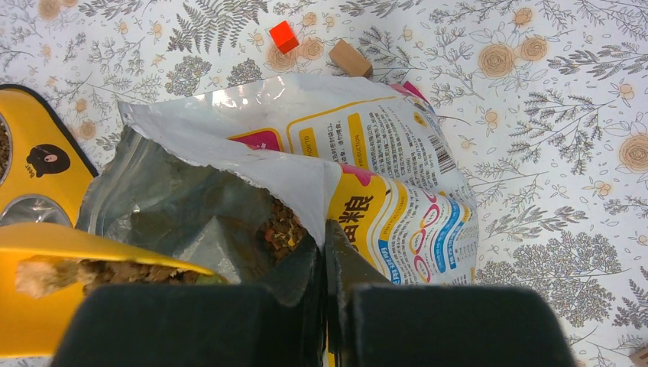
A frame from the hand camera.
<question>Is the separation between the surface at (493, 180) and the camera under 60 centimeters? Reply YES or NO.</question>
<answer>YES</answer>
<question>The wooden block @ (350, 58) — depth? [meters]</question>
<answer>around 0.390 meters</answer>
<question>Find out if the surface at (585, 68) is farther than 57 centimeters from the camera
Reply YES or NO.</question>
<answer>NO</answer>
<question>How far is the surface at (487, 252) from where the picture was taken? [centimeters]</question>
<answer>around 38.6 centimeters</answer>
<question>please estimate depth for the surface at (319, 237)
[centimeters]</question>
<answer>around 12.0 centimeters</answer>
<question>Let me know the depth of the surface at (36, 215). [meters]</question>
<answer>around 0.476 meters</answer>
